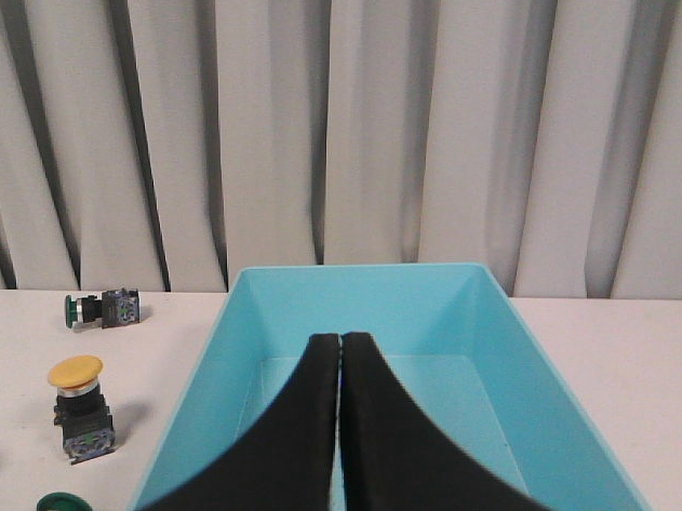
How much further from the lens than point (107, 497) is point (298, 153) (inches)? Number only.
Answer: 8.5
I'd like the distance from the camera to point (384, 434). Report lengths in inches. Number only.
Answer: 3.0
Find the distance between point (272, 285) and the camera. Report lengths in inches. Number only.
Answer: 20.0
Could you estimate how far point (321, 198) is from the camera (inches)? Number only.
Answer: 25.1
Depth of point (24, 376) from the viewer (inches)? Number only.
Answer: 20.7
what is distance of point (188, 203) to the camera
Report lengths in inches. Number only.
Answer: 24.7
